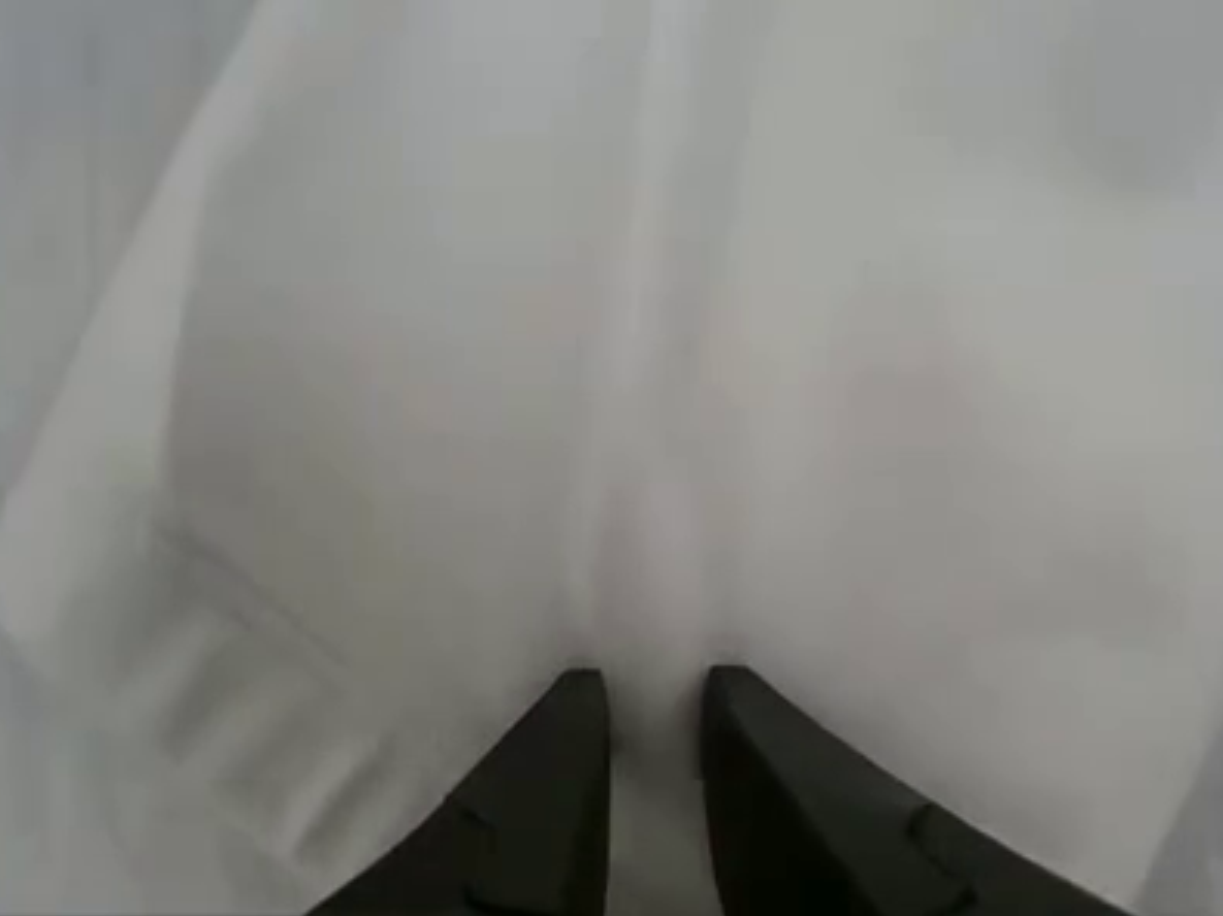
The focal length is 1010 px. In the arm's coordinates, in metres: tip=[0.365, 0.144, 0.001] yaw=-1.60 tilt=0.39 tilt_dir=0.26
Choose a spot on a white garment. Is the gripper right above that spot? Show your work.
White garment: pixel (642, 595)
Going straight down, the gripper lands at: (658, 720)
Gap right in the picture: about -0.001 m
Gap up in the picture: about 0.013 m
Picture right, in the arm's axes = (cos(yaw), sin(yaw)) = (cos(-1.60), sin(-1.60)) = (-0.029, -1.000)
Picture up, in the arm's axes = (-sin(yaw), cos(yaw)) = (1.000, -0.029)
Move = gap right * picture right + gap up * picture up = -0.001 * (-0.029, -1.000) + 0.013 * (1.000, -0.029) = (0.013, 0.001) m
Goal = tip + move = (0.365, 0.144) + (0.013, 0.001) = (0.378, 0.145) m
Length of the move = sqrt(0.013^2 + 0.001^2) = 0.013 m
Lined up (within 0.02 m)? 0.013 < 0.02, so yes
